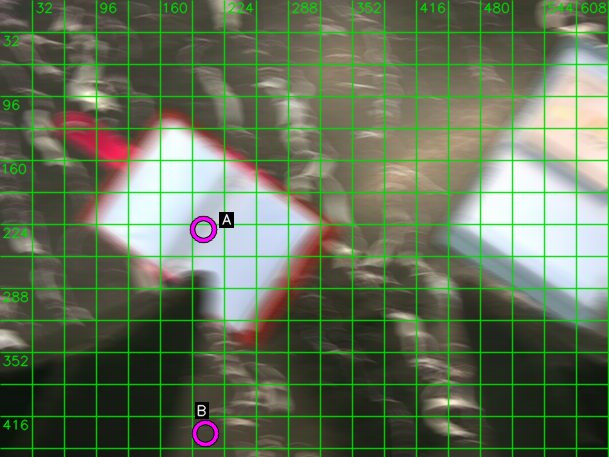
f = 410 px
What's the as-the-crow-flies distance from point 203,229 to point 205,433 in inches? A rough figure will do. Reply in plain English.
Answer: Just about 6 inches.
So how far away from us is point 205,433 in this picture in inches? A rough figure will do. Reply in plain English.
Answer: Roughly 12 inches.
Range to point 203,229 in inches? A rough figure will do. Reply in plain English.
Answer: About 12 inches from the camera.
